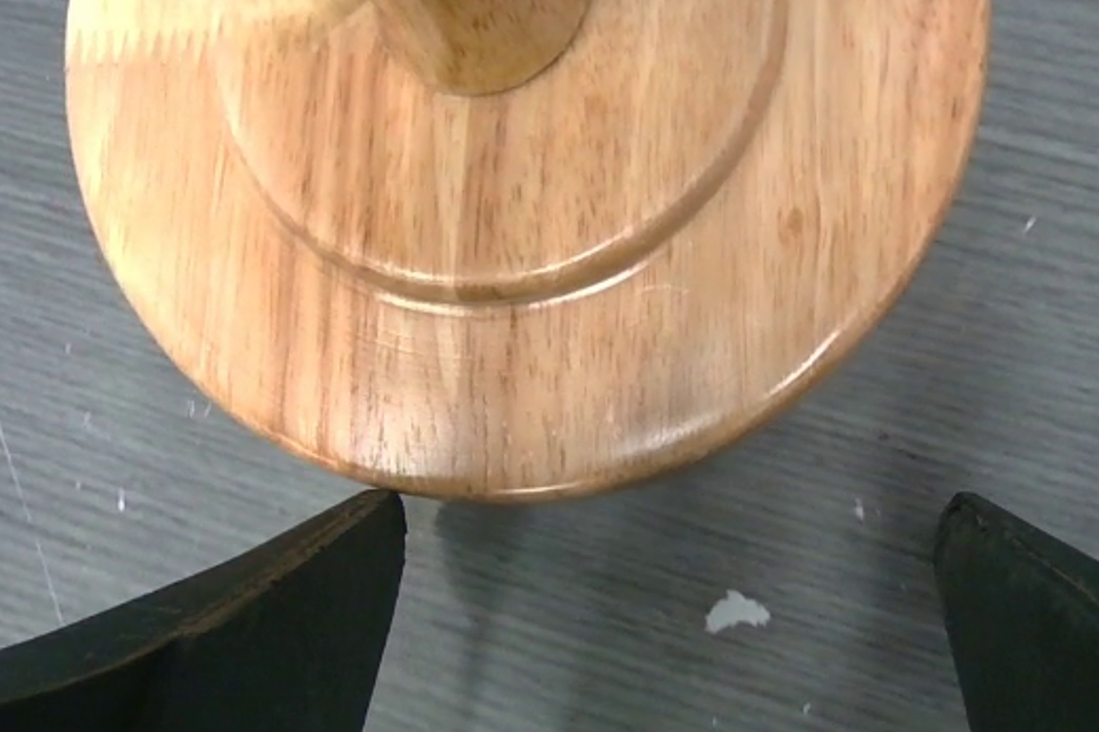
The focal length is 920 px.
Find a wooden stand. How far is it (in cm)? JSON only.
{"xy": [522, 144], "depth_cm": 12.7}
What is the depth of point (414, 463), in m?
0.13
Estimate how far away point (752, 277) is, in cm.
12.5
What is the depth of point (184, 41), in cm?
14.0
